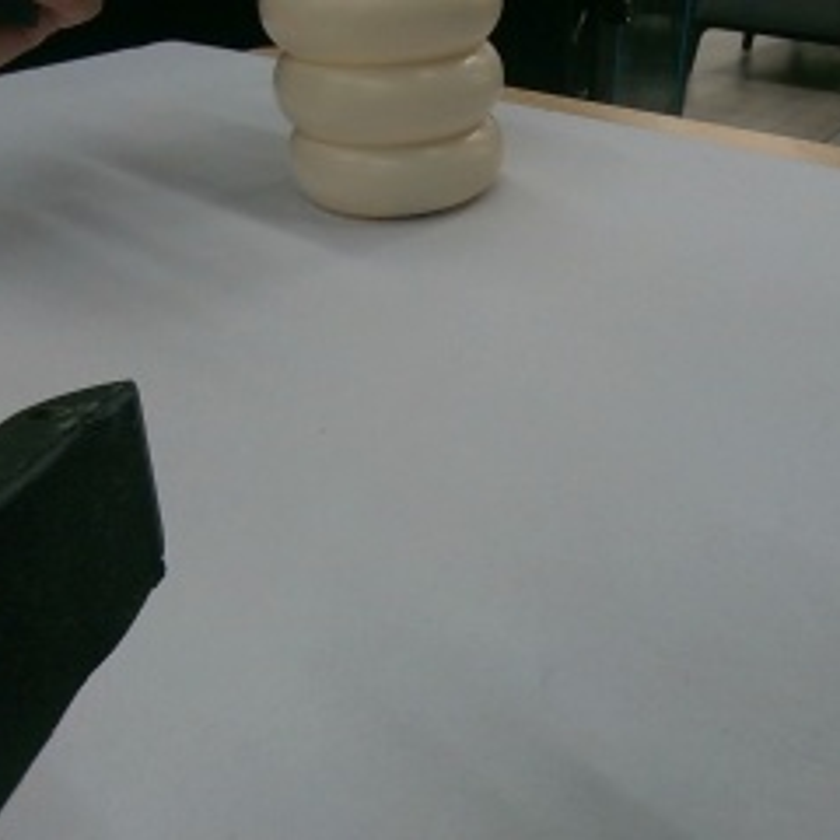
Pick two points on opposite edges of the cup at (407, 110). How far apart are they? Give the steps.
Real size ≈ 9.1 cm
Endpoints: (281, 110), (491, 110)
Size in pixels = 491 - 281 = 210 px
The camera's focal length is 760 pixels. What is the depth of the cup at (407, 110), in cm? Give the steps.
Depth = focal length × real size / size in pixels = 760 × 9.1 / 210 = 32.9 cm
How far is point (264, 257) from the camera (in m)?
0.32
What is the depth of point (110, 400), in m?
0.08
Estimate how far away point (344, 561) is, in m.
0.18
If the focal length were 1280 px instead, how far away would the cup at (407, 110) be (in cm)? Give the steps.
Depth = focal length × real size / size in pixels = 1280 × 9.1 / 210 = 55.5 cm
